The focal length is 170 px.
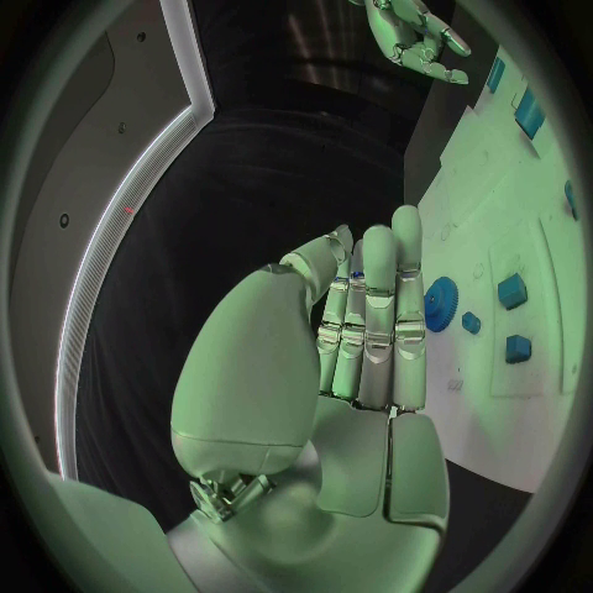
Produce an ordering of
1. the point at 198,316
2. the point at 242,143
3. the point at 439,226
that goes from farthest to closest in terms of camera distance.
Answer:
the point at 242,143 → the point at 198,316 → the point at 439,226

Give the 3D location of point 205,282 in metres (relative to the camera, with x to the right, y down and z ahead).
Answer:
(-0.377, -0.047, 0.618)

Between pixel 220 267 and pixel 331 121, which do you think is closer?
pixel 220 267

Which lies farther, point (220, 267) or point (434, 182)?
point (220, 267)

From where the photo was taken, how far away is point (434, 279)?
213 mm

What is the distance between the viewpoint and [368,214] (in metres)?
0.689

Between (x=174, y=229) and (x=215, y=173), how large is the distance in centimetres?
33.4

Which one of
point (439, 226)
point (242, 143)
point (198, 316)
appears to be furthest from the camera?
point (242, 143)

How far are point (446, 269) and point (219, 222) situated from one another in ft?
2.624

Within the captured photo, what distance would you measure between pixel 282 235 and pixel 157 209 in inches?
32.16

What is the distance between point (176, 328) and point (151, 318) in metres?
0.171

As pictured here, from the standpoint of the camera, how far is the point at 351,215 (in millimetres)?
685

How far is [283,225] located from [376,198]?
0.468 m

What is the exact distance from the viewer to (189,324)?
579 millimetres

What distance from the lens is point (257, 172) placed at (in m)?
0.762

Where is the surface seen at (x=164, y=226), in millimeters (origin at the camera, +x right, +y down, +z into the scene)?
(-722, -303, 704)

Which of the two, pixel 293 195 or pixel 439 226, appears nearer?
pixel 439 226

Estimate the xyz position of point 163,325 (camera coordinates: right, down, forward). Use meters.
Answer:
(-0.582, 0.099, 0.580)

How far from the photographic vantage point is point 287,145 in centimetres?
82.2

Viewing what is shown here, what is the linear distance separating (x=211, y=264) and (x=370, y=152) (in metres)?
0.999

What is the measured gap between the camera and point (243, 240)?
0.658 metres

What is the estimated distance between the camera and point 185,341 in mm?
563

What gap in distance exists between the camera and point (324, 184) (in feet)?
2.403
